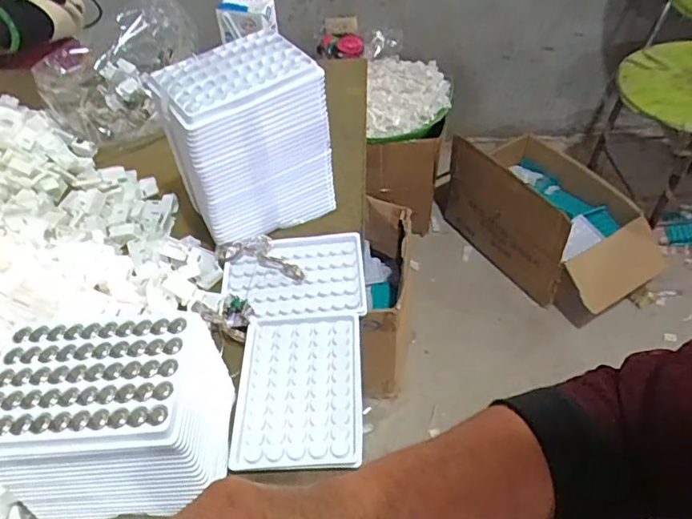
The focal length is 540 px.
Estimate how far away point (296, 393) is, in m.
0.423
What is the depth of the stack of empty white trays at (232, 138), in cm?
51.4
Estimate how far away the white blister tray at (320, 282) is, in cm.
50.3
